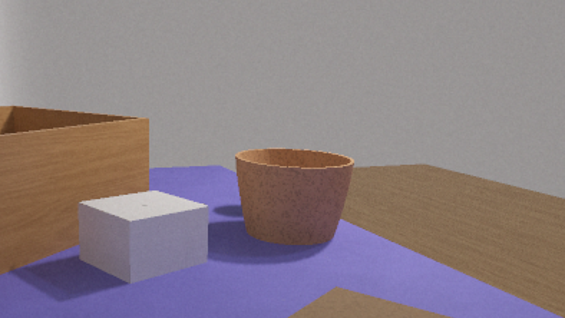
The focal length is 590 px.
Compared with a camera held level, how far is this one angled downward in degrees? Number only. 9
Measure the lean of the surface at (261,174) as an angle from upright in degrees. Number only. 6
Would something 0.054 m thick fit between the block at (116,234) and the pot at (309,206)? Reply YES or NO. YES.
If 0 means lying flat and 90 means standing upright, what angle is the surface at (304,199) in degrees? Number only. 80
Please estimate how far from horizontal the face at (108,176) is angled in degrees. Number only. 90
